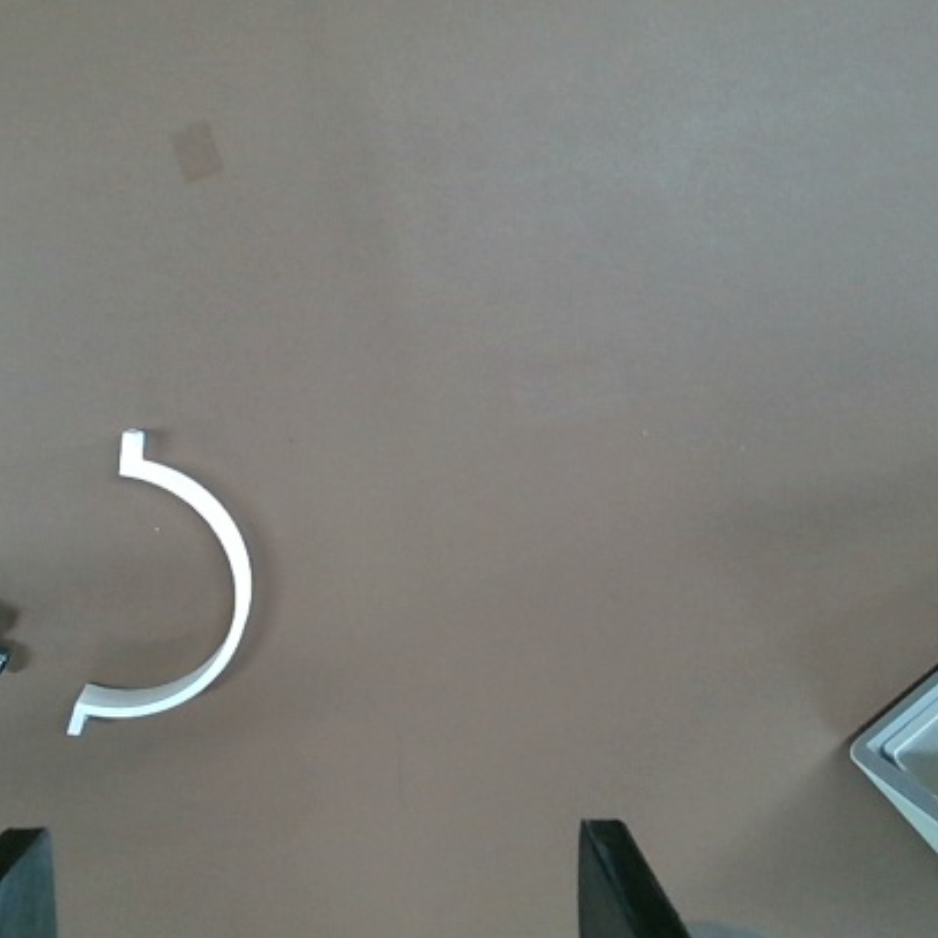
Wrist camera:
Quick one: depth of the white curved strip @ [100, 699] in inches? 22.4 in.
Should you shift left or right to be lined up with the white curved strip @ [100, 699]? Left.
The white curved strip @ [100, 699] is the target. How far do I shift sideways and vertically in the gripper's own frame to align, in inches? 6.5 in to the left, then 3.7 in down.
